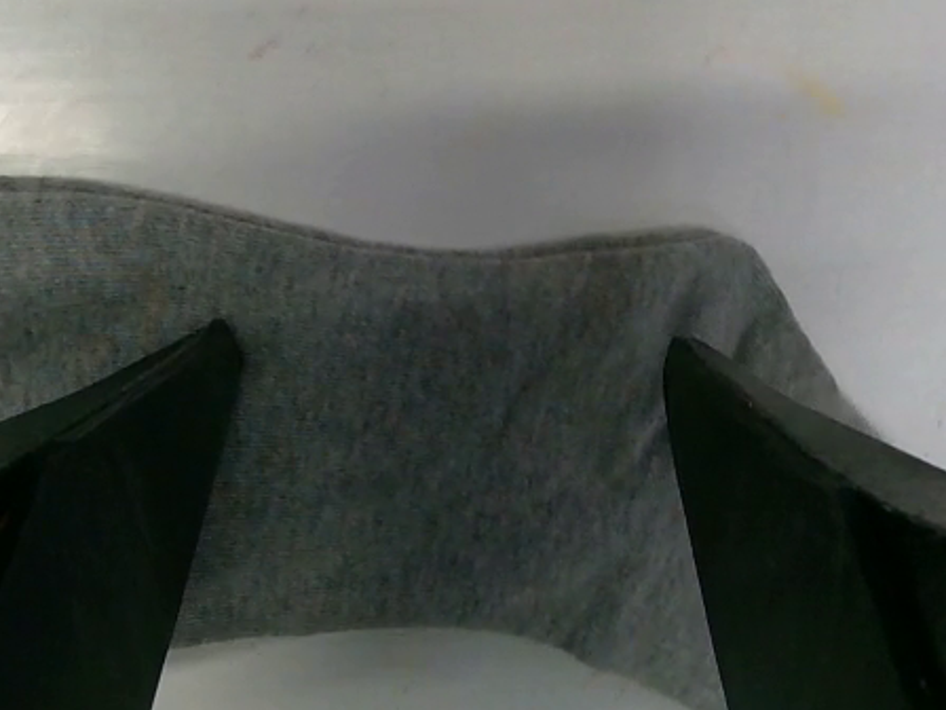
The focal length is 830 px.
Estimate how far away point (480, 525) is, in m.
0.17
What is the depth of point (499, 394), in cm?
16.7
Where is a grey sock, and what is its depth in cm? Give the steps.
Location: (446, 459)
Opposite edges: (287, 633), (344, 240)
Span in pixels = sqrt((344 - 287)^2 + (633 - 240)^2) = 397 px
Physical span ≈ 7.8 cm
Depth = focal length * physical span / span in pixels = 830 * 7.8 / 397 = 16.3 cm
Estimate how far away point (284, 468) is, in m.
0.16
